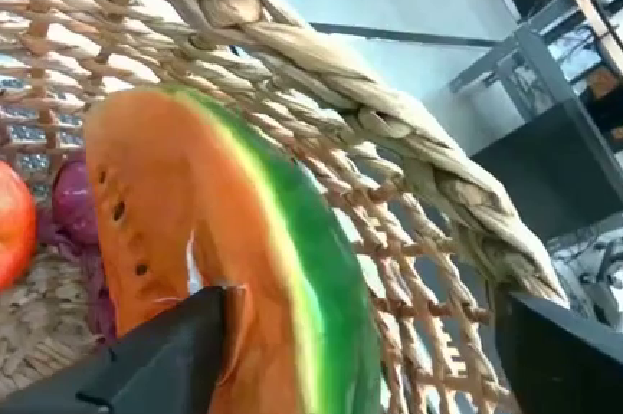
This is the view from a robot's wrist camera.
- Quick check: is the watermelon slice left or right of the hand in the frame?
- left
- If the gripper has to get away from the watermelon slice, which way should it move vertically in the image, down or up?
- down
